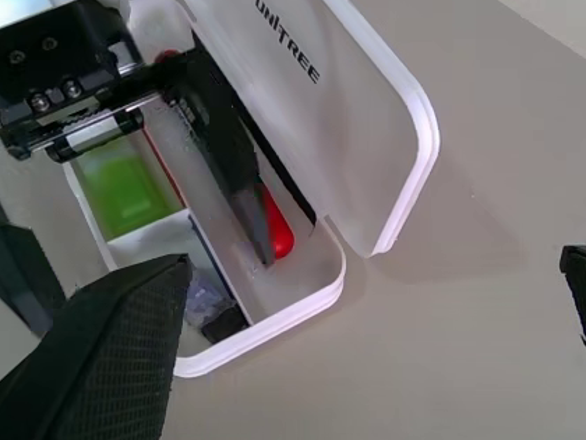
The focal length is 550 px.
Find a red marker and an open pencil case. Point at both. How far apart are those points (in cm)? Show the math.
Red marker: at (275, 224), depth ~ 23.4 cm
Open pencil case: at (317, 67), depth ~ 20.5 cm
Difference across the image ~ 6.2 cm
Depth difference = 23.4 - 20.5 = 2.9 cm
Total distance = sqrt(difference across the image**2 + depth difference**2) = sqrt(6.2**2 + 2.9**2) = 6.8 cm
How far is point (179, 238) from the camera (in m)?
0.24
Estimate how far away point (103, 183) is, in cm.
23.8
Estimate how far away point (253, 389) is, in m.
0.22
